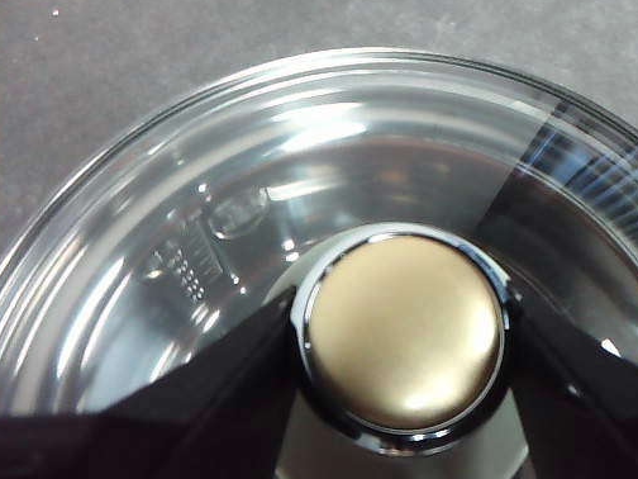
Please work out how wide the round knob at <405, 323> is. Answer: 4 cm
